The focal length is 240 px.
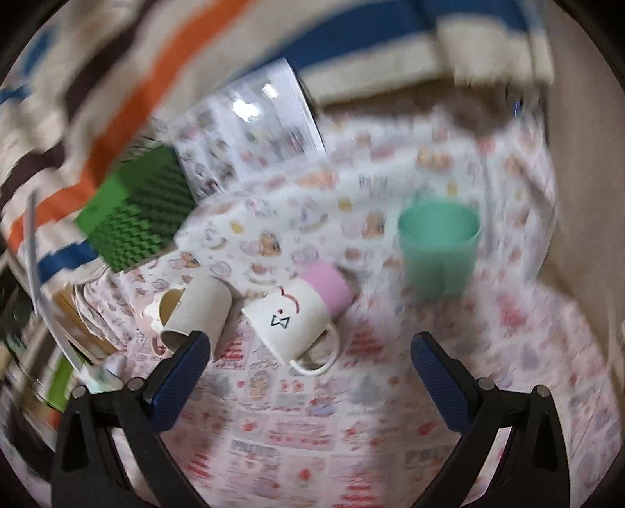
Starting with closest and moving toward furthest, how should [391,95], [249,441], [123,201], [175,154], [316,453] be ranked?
1. [316,453]
2. [249,441]
3. [123,201]
4. [391,95]
5. [175,154]

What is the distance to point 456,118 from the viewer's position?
240mm

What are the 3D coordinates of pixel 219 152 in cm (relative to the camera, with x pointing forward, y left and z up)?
(32.4, 14.1, 17.1)

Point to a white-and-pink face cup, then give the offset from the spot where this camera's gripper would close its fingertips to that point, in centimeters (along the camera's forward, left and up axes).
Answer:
[300, 310], offset (10.2, 1.1, -0.9)

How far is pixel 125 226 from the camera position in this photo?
258mm

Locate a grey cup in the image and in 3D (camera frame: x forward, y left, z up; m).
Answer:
[197, 310], at (0.286, 0.149, -0.062)

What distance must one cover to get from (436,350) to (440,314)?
17.5 centimetres

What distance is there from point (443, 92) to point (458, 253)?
0.870 ft

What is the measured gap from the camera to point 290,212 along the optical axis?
26.7 cm

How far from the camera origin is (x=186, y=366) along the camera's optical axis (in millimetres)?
78

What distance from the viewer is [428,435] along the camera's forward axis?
5.72 inches

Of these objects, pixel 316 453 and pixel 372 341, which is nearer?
pixel 316 453

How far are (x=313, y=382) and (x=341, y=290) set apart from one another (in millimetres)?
105

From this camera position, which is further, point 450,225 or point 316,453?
point 450,225

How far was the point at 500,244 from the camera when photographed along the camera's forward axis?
0.796 feet

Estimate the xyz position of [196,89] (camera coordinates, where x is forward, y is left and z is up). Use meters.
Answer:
(0.272, 0.181, 0.275)

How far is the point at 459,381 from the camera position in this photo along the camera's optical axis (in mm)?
64

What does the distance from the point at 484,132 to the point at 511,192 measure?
0.272 ft

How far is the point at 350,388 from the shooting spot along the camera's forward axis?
0.210m
